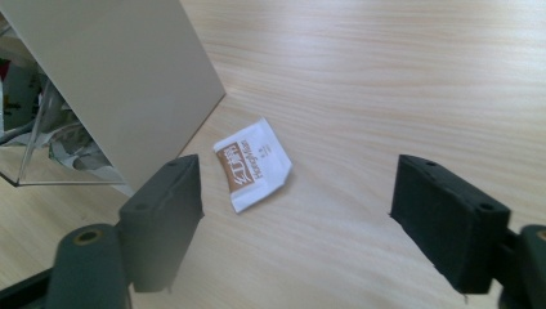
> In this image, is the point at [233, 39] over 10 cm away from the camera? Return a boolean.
true
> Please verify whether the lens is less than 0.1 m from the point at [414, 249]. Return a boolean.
false
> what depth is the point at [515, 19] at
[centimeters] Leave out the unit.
22.9
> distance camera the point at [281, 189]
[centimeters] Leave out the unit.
19.8
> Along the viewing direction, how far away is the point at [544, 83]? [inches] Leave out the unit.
7.6
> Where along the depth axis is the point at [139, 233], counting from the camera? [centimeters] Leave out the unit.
6.6
